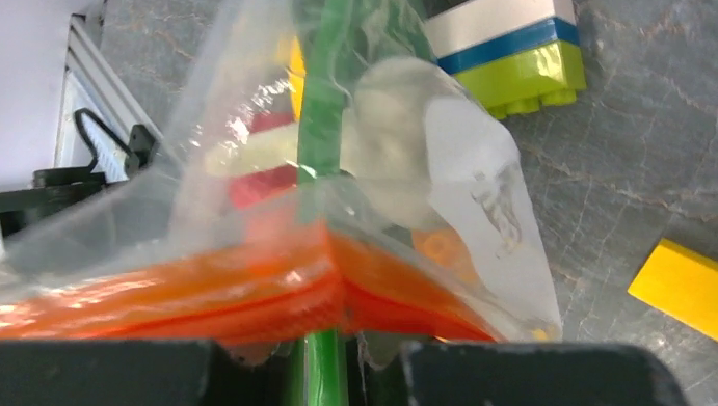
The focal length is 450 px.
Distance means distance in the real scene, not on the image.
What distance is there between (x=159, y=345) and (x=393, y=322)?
6.2cm

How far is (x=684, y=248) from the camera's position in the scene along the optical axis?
19.2 centimetres

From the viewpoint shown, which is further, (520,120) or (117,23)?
(117,23)

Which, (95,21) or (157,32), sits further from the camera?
(95,21)

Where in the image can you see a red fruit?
[263,181]

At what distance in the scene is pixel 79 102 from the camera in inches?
22.52

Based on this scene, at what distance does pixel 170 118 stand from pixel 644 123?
38.7 cm

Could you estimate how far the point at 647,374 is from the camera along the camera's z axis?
0.111ft

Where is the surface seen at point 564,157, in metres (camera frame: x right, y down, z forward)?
(0.097, -0.022, 0.219)

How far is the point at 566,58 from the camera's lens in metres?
0.189

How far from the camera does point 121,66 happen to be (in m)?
0.489

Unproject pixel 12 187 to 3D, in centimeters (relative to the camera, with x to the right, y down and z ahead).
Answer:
(-52.5, -2.4, 64.2)

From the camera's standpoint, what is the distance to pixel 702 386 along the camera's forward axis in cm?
20.0

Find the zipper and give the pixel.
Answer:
(201,290)

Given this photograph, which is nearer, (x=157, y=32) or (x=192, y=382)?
(x=192, y=382)

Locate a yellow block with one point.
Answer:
[709, 300]

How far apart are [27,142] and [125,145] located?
0.244 meters

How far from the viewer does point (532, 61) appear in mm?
191

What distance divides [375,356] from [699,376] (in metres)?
0.203

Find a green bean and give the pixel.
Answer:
(320,143)

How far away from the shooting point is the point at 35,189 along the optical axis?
0.328m
